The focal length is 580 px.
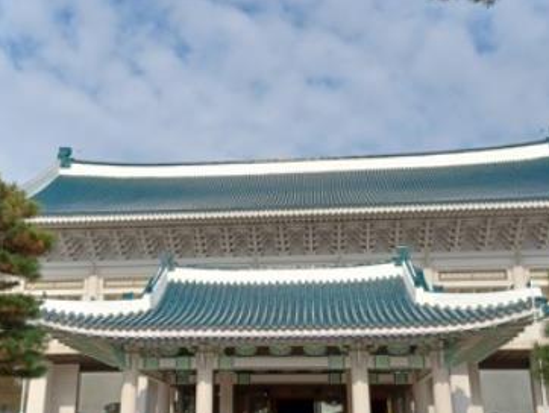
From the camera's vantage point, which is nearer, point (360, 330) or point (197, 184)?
point (360, 330)

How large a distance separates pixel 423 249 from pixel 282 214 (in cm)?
577

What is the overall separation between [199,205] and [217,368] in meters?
8.92

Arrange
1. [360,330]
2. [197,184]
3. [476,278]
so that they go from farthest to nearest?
[197,184] > [476,278] > [360,330]

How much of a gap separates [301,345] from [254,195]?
11.2 m

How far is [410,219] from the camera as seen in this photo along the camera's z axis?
2185cm

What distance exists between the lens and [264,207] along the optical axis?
21964 mm

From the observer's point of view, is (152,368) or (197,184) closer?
(152,368)

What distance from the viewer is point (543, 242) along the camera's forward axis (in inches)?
870

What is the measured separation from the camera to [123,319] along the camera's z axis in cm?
1649

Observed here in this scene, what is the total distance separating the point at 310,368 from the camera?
16605 mm

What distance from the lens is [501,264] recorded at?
22.1 metres

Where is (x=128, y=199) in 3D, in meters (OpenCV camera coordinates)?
(-6.87, -0.30, 26.96)

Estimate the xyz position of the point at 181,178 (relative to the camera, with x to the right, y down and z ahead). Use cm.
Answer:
(-496, -146, 3067)

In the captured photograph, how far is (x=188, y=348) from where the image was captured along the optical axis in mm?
16635

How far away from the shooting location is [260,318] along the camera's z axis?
1674 centimetres

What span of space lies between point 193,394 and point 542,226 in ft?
46.2

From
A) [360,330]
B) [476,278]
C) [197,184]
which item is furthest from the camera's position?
[197,184]

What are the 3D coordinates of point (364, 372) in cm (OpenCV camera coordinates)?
(249, 462, 1597)

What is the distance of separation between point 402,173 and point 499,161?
4.79m

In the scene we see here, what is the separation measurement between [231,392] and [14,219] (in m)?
12.1

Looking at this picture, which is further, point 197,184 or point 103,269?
point 197,184

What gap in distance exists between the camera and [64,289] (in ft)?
75.2
